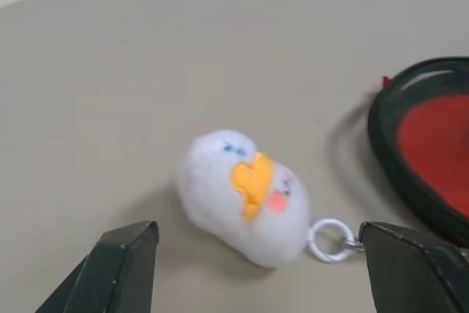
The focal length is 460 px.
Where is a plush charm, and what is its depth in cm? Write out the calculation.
Pixel: (240, 196)
Endpoints: (186, 158), (307, 236)
Apparent size = sqrt((307 - 186)^2 + (236 - 158)^2) = 144 px
Real size: about 6.1 cm
Depth = focal length * real size / apparent size = 460 * 6.1 / 144 = 19.5 cm
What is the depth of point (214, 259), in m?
0.21
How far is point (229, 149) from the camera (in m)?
0.19
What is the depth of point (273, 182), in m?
0.19
